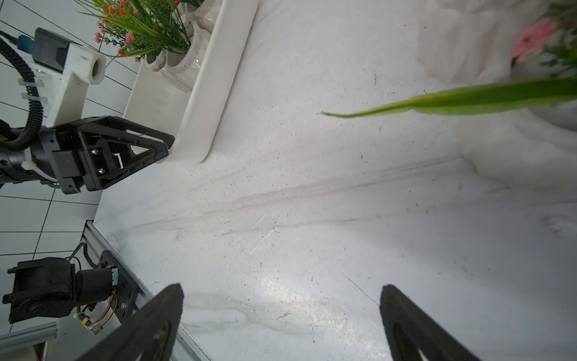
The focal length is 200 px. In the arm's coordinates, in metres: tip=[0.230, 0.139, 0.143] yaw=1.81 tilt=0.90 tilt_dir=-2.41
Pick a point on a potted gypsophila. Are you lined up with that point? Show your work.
Potted gypsophila: at (153, 30)
Spot straight below the gripper: (347, 271)
Gap right in the picture ≈ -0.267 m
Gap up in the picture ≈ 0.347 m
Picture right, in the arm's axes = (cos(yaw), sin(yaw)) = (cos(1.81), sin(1.81)) = (-0.237, 0.972)
Picture up, in the arm's axes = (-sin(yaw), cos(yaw)) = (-0.972, -0.237)
Move = gap right × picture right + gap up × picture up = -0.267 × (-0.237, 0.972) + 0.347 × (-0.972, -0.237) = (-0.274, -0.342) m
Goal = tip + move = (0.230, 0.139) + (-0.274, -0.342) = (-0.044, -0.203) m
Distance to move = √((-0.274)² + (-0.342)²) = 0.438 m
Lined up (within 0.02 m)? 0.438 ≥ 0.02, so no
